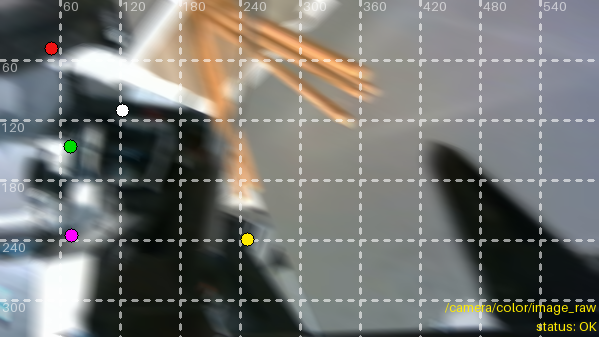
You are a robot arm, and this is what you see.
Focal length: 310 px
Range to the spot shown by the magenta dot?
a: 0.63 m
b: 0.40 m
b

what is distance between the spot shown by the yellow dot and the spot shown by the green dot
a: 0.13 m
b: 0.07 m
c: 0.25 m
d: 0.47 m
d

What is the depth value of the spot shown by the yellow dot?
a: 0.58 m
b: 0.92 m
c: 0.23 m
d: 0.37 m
a

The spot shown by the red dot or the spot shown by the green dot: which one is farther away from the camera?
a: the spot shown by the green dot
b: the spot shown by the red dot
a

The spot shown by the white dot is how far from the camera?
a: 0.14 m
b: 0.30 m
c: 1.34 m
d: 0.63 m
d

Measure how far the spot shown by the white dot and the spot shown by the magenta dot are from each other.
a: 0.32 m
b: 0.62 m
a

